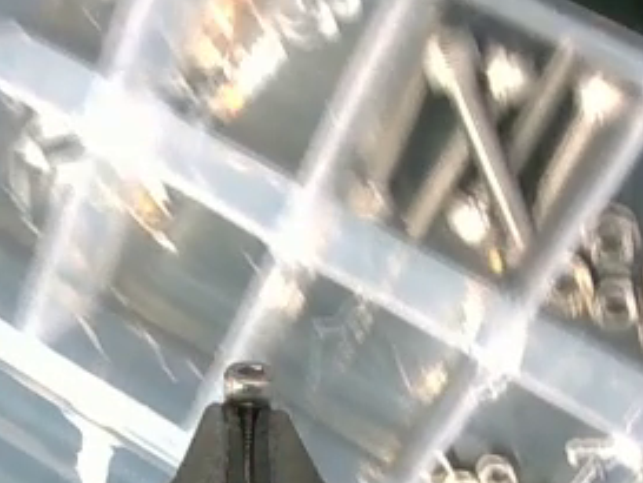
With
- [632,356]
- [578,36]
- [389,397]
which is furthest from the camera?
[389,397]

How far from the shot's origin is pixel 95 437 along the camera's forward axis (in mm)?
286

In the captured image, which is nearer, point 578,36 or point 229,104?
point 578,36

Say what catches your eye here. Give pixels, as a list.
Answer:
- tiny silvery screw (248, 375)

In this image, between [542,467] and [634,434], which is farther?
[542,467]

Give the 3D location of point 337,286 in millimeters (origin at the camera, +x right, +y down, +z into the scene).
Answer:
(4, 12, 245)

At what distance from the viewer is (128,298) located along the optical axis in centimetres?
26.7

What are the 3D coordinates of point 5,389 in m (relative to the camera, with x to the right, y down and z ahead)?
(-0.101, 0.047, 0.286)

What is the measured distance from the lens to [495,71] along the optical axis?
0.681 ft

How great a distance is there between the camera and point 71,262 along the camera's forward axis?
24.1 centimetres

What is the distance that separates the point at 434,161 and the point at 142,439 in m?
0.103

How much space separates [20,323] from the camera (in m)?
0.247

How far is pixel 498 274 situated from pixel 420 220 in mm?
23

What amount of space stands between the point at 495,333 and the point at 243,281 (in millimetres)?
77

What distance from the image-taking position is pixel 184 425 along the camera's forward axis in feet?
0.866

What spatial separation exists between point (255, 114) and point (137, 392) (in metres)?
0.093

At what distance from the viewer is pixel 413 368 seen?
24.6 centimetres

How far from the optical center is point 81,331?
0.866 feet
